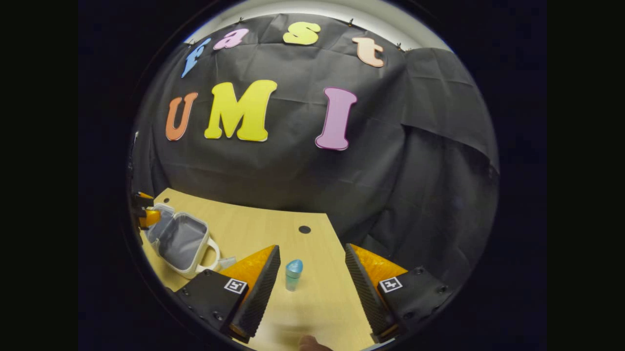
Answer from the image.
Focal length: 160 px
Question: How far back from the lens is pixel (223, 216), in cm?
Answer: 67.9 centimetres

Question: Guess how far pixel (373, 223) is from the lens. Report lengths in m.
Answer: 0.983 metres

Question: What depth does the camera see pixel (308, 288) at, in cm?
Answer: 41.3 centimetres

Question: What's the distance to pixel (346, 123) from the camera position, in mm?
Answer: 662 millimetres

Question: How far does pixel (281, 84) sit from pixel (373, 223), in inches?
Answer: 41.1 inches

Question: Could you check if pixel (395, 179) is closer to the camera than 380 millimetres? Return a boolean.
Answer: false

